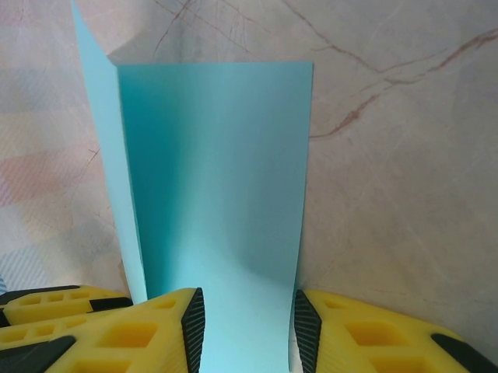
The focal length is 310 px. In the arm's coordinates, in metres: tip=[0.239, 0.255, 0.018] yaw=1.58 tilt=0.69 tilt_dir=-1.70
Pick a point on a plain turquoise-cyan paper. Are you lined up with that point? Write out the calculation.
Plain turquoise-cyan paper: pixel (206, 137)
Where the gripper would land, going straight down: (267, 287)
Gap right in the image ≈ -0.023 m
Gap up in the image ≈ 0.046 m
Image right, in the arm's axes = (cos(yaw), sin(yaw)) = (cos(1.58), sin(1.58)) = (-0.009, 1.000)
Image up, in the arm's axes = (-sin(yaw), cos(yaw)) = (-1.000, -0.009)
Move = gap right × image right + gap up × image up = -0.023 × (-0.009, 1.000) + 0.046 × (-1.000, -0.009) = (-0.046, -0.023) m
Goal = tip + move = (0.239, 0.255) + (-0.046, -0.023) = (0.193, 0.232) m
Length of the move = √((-0.046)² + (-0.023)²) = 0.051 m
Lined up (within 0.02 m)? 0.051 ≥ 0.02, so no
